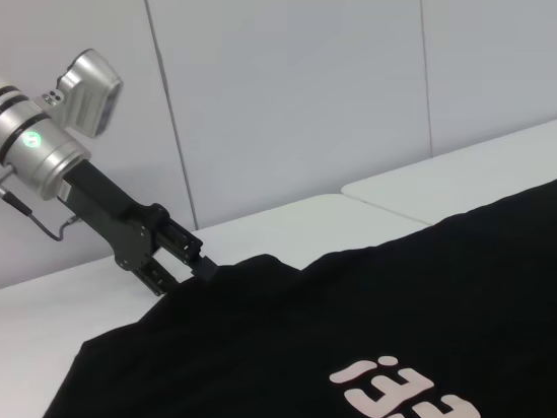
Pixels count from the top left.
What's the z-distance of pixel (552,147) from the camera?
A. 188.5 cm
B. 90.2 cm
B. 90.2 cm
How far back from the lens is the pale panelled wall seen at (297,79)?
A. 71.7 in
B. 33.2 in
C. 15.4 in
B. 33.2 in
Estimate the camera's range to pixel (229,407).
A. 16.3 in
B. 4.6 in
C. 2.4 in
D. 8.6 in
A. 16.3 in
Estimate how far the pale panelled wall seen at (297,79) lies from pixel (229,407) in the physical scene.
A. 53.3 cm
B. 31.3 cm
A. 53.3 cm
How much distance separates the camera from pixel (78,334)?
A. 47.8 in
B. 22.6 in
B. 22.6 in
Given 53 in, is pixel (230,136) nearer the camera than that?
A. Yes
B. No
A. Yes
